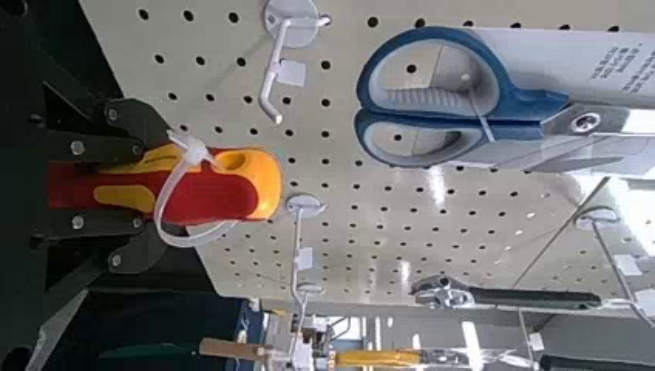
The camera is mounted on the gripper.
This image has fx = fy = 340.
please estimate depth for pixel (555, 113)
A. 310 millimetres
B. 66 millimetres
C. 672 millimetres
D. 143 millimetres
D.
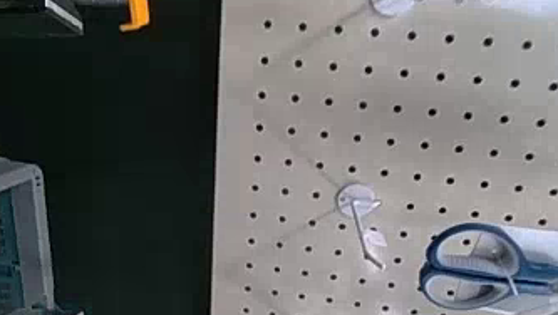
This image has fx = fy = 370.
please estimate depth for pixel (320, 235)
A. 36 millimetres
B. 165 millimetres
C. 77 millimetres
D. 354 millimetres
D.
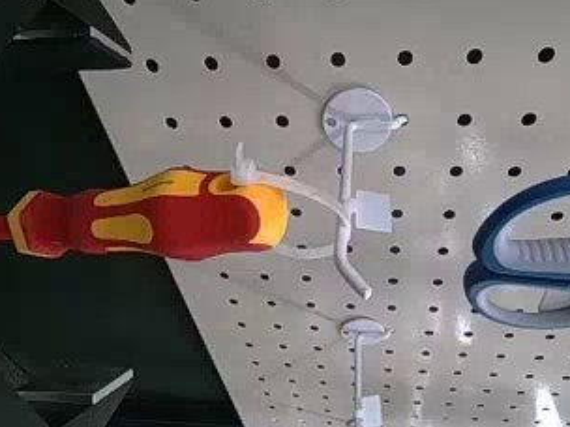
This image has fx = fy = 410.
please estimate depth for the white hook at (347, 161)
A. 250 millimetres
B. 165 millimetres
B.
